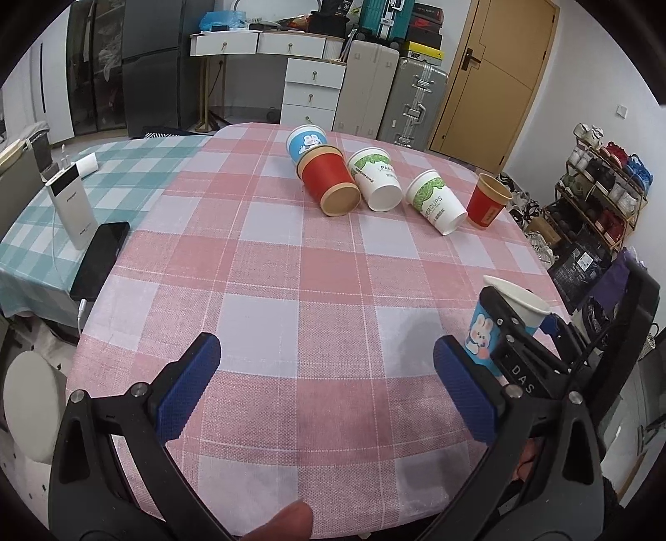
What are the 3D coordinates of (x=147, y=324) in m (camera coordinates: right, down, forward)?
(-0.167, 0.059, 0.192)

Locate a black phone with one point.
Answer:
(100, 258)

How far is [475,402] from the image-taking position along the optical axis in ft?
0.228

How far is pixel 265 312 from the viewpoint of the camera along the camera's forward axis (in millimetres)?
231

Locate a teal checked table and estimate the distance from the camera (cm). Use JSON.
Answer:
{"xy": [125, 167], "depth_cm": 50.7}

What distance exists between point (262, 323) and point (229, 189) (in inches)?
8.76

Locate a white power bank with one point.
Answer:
(69, 204)

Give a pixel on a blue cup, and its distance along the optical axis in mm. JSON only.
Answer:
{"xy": [306, 142], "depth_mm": 370}

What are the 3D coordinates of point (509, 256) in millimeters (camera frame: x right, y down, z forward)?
(332, -10, 378)

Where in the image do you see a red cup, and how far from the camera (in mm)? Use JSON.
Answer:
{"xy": [329, 183], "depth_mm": 313}

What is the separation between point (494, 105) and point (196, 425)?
9.182 feet

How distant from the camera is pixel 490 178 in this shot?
390 mm

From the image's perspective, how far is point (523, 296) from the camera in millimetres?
188

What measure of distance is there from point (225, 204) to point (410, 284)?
0.853ft

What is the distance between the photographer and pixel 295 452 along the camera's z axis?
0.498 ft

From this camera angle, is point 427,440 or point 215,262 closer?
point 427,440

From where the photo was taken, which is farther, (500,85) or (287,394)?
(500,85)

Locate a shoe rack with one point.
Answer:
(604, 183)

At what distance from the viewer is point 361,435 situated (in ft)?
0.553

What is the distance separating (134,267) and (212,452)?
0.209 meters

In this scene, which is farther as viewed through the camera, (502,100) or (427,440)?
(502,100)

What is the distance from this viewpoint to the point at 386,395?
0.641 ft

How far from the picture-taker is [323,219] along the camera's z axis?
1.112 feet
